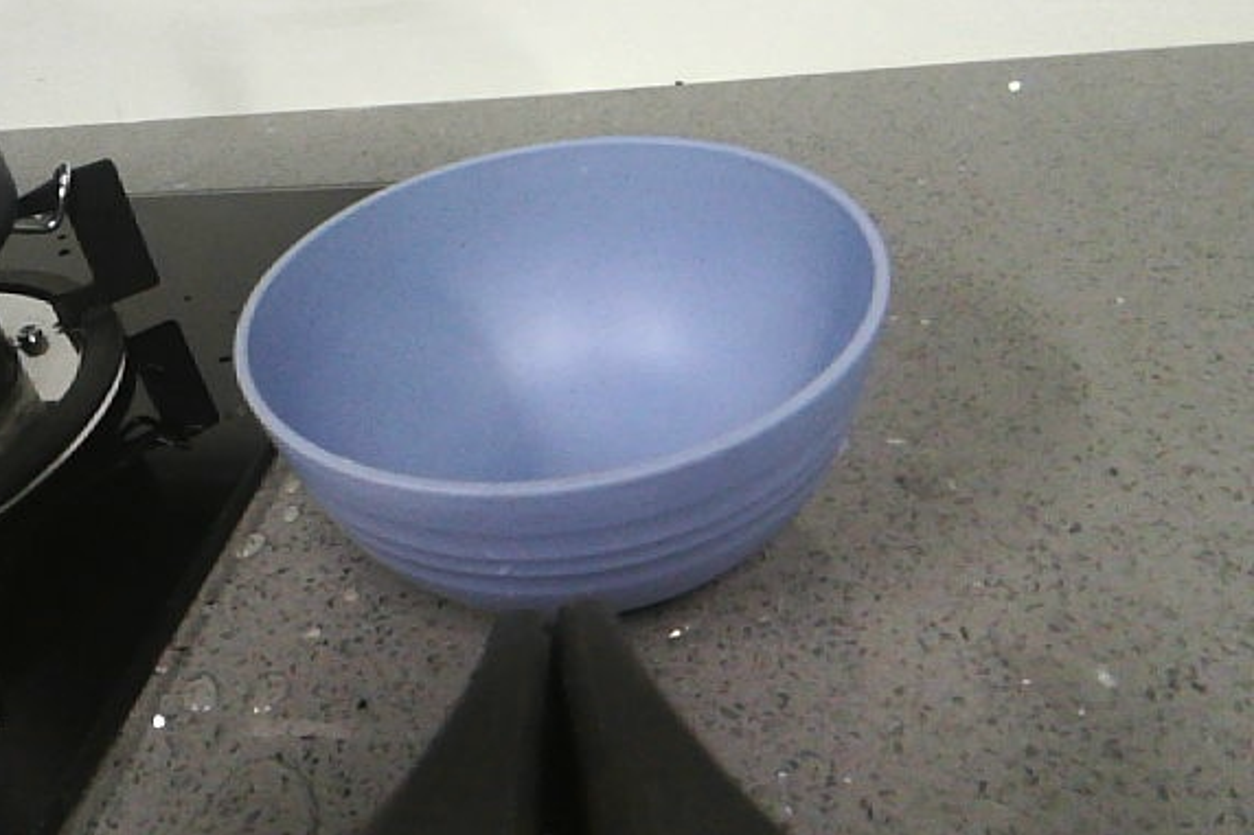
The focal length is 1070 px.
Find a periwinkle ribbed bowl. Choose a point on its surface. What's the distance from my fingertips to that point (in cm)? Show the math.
Where the fingertips would meet: pixel (567, 685), depth ~ 11.7 cm
Periwinkle ribbed bowl: pixel (564, 375), depth ~ 31.8 cm
Ahead = object depth - fingertip depth = 31.8 - 11.7 = 20.1 cm
Right of the fingertips ~ 0.0 cm
Down from the fingertips ~ -3.7 cm
Distance = sqrt(ahead**2 + right**2 + down**2) = sqrt(20.1**2 + 0.0**2 + (-3.7)**2) = 20.4 cm
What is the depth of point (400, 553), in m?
0.216
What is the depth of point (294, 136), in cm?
53.8
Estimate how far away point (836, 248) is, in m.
0.261
